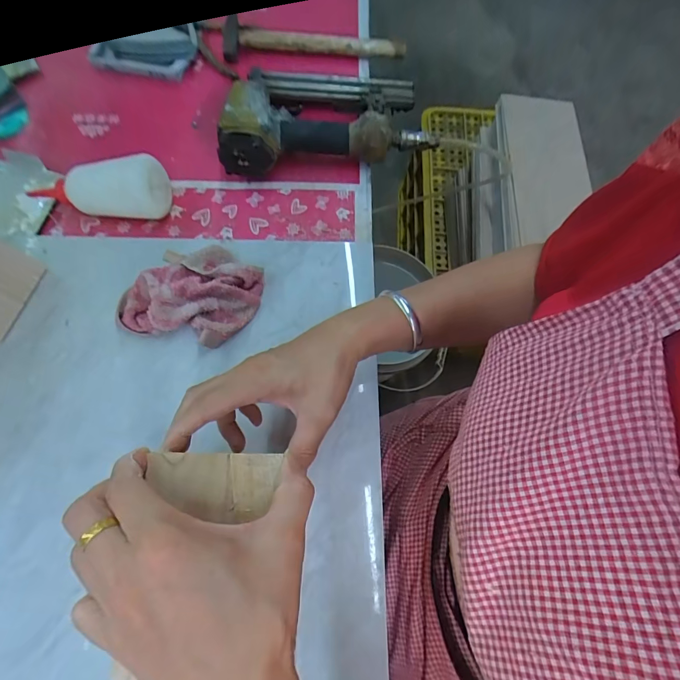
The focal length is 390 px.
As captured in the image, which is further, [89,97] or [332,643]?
[89,97]

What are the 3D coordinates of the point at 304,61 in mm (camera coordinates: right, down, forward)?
(-47, -374, 521)

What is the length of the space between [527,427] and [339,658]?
0.270 metres

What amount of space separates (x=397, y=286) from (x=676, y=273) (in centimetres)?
72.0

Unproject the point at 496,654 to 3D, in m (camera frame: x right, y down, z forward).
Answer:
(0.076, 0.152, 0.188)

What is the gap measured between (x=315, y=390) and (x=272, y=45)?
0.507 m

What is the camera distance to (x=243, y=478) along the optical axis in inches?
9.61

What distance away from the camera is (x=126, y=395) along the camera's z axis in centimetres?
38.7

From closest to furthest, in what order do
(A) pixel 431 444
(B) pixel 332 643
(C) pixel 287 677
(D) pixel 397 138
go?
(C) pixel 287 677 < (B) pixel 332 643 < (A) pixel 431 444 < (D) pixel 397 138

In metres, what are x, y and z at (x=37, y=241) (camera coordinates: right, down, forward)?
(-0.332, -0.108, 0.426)

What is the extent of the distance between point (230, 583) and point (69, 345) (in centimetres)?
33.0

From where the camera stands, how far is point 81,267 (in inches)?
16.68

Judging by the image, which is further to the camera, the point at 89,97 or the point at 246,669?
the point at 89,97

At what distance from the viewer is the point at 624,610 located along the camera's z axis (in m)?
0.153

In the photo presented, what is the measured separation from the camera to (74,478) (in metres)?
0.358

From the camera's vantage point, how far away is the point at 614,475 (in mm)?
169

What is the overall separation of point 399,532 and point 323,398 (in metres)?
0.175

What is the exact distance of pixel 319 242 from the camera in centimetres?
44.3

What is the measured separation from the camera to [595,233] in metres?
0.263

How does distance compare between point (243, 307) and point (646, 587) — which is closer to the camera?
point (646, 587)

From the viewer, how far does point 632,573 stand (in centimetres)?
15.6

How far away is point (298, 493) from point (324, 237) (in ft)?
1.022

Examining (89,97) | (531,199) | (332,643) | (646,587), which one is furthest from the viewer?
(531,199)
